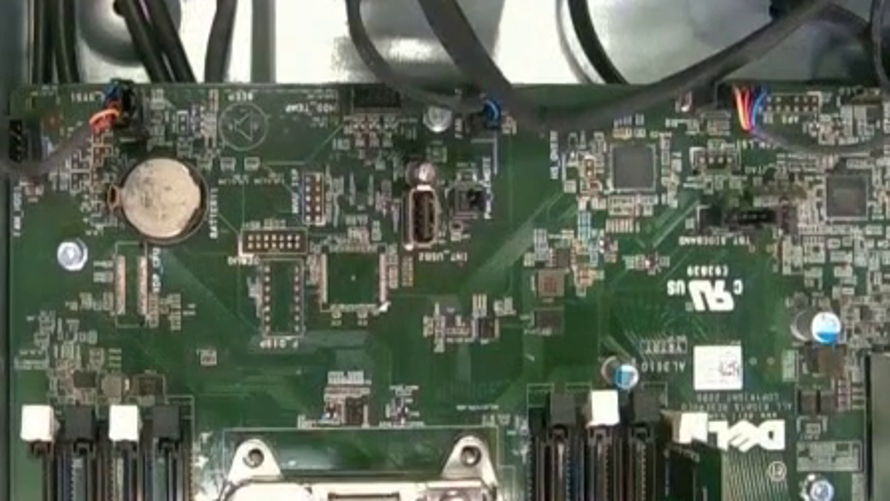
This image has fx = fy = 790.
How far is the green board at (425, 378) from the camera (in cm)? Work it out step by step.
Real size ≈ 22.9 cm
Edges: (10, 355), (865, 404)
Size in the image = √((865 - 10)² + (404 - 355)²) = 856 px
Depth = focal length × real size / size in the image = 790 × 22.9 / 856 = 21.1 cm
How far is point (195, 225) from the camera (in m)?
0.204
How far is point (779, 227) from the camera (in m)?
0.211
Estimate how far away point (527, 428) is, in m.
0.208
